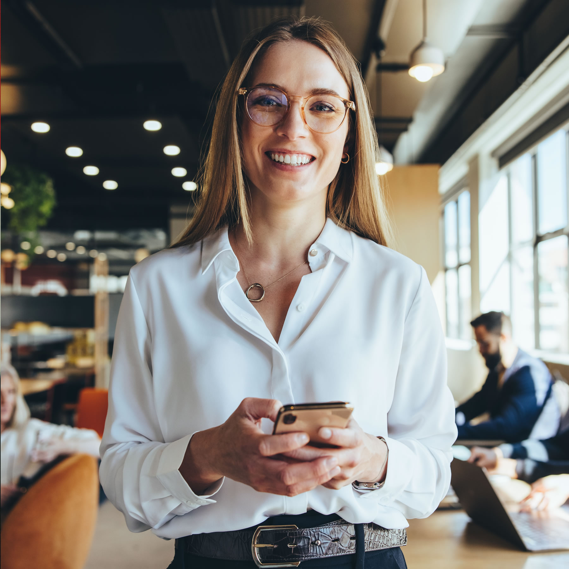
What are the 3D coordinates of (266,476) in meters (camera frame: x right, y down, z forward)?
(-0.03, 0.26, 0.74)

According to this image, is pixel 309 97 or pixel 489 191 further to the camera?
pixel 489 191

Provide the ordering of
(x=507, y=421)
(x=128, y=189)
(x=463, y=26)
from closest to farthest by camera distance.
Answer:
(x=507, y=421)
(x=463, y=26)
(x=128, y=189)

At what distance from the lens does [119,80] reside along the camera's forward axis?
5.95 m

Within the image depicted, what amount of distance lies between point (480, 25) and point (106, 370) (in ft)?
20.2

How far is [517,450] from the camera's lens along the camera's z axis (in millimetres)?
2762

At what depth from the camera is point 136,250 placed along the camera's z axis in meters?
11.0

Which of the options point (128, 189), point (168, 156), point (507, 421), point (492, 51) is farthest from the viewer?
point (128, 189)

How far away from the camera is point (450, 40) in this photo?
4961mm

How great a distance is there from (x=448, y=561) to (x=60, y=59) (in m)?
4.95

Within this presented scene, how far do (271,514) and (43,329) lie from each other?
7.58m

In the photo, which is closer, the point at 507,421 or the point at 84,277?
the point at 507,421

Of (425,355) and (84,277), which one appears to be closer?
(425,355)

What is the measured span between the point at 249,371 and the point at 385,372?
251 mm

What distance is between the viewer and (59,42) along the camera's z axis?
4.58 metres

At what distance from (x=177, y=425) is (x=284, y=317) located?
279mm

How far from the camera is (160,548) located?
132 inches

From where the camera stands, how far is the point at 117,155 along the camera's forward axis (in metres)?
6.98

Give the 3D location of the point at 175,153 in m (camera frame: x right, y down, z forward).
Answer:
(-1.39, -1.67, 6.96)

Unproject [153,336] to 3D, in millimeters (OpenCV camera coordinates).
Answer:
(-245, 97, 1022)

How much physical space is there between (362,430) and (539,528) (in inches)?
49.8

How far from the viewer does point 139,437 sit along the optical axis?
1.02 meters

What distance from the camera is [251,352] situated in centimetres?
98
